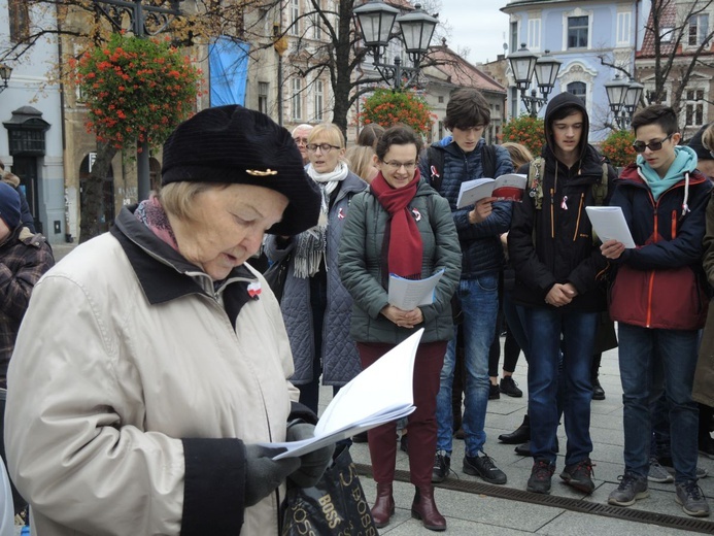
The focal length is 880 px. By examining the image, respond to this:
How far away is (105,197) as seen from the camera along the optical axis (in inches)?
1200

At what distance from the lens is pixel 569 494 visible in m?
5.25

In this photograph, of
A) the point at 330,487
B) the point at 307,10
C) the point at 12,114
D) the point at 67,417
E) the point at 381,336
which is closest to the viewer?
the point at 67,417

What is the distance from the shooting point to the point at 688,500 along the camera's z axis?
493 centimetres

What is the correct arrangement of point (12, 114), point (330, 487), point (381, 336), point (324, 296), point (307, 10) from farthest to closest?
point (307, 10) → point (12, 114) → point (324, 296) → point (381, 336) → point (330, 487)

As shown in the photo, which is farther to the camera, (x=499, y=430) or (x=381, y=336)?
(x=499, y=430)

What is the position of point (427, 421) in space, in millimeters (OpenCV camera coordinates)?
(382, 834, 4812)

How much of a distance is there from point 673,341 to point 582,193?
3.26 feet

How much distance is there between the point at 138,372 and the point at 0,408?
1.44 m

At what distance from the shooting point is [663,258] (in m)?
4.83

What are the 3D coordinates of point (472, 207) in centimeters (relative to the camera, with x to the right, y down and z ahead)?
(74, -38, 564)

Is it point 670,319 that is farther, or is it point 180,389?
point 670,319

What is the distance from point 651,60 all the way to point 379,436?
52067mm

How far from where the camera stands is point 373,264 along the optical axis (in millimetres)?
4996

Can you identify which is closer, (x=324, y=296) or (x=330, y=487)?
(x=330, y=487)

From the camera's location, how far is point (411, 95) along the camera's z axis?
46.5ft

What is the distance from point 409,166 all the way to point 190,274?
3091 mm

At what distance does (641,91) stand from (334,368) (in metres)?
23.3

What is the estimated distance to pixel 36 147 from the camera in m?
27.9

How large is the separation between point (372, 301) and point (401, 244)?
0.36 metres

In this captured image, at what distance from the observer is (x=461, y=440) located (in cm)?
646

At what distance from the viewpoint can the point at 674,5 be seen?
158 ft

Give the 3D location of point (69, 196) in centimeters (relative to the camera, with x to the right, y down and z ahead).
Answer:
(-942, -235, 2895)
